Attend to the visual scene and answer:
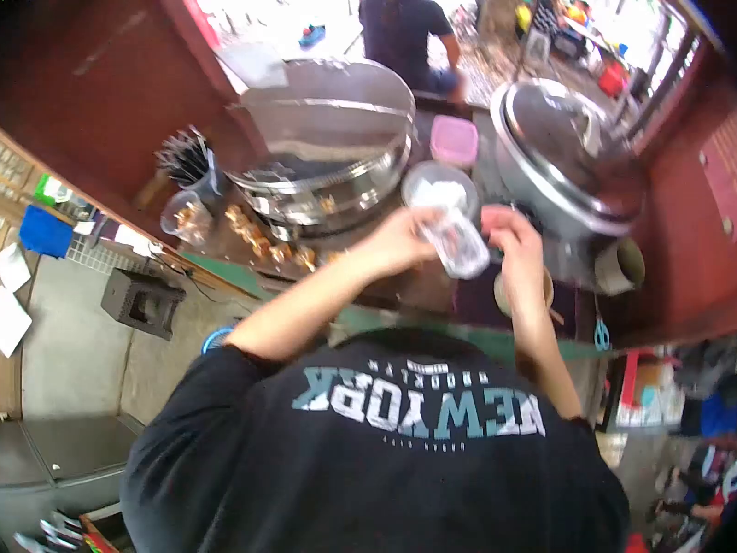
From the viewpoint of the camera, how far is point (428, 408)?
218 mm

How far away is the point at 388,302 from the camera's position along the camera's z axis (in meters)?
0.54

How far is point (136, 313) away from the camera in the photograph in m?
1.32

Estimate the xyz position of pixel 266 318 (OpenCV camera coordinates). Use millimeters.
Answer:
(-125, 51, 330)

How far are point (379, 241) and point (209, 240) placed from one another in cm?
48.7

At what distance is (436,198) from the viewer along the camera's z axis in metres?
0.58

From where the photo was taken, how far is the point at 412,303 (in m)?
0.54

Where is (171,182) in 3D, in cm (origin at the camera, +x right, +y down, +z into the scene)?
(-46.8, -23.3, 53.5)

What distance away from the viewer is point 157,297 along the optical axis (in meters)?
1.58

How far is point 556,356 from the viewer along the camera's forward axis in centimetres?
29.6

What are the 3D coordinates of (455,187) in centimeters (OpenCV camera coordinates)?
(18.2, -18.7, 55.7)

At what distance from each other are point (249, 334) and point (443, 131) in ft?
2.02

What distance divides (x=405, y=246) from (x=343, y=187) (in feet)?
0.89

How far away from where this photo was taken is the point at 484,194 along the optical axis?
0.60 m

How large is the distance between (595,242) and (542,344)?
1.490 ft

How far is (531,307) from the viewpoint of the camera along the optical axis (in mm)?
290
